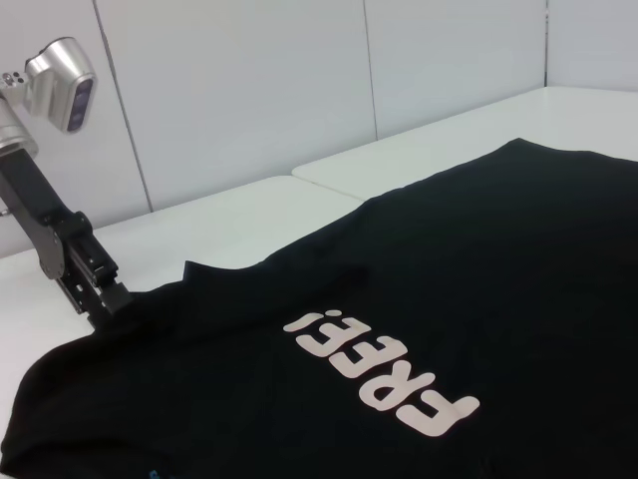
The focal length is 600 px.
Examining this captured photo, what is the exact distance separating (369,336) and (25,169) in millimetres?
298

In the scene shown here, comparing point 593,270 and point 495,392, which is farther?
point 593,270

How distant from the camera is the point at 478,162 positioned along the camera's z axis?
2.595 ft

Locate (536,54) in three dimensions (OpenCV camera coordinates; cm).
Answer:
(38.5, -33.9, 110.5)

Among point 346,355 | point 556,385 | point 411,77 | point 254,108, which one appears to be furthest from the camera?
point 411,77

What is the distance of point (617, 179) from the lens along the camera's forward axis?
668 mm

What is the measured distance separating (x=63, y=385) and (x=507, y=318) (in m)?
0.327

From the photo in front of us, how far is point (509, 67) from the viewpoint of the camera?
1.083 meters

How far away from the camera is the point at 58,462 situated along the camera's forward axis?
1.202 ft

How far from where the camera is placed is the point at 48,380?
17.62 inches

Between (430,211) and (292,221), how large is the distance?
159 mm

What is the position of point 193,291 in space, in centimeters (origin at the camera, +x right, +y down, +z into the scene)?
(-11.5, 4.4, 53.2)

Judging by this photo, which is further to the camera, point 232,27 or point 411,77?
point 411,77

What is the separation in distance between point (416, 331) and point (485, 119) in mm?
646

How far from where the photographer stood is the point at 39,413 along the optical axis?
0.412 metres

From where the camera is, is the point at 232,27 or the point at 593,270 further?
the point at 232,27

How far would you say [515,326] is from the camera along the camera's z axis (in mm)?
436

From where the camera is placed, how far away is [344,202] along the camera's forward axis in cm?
74.0

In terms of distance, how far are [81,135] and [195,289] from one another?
1.068 feet

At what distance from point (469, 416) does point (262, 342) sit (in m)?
0.171

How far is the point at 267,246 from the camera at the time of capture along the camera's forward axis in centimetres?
64.6

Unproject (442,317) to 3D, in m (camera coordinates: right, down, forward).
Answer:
(0.089, 0.058, 0.459)

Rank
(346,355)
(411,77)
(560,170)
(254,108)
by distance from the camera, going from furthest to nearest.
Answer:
(411,77) > (254,108) > (560,170) > (346,355)
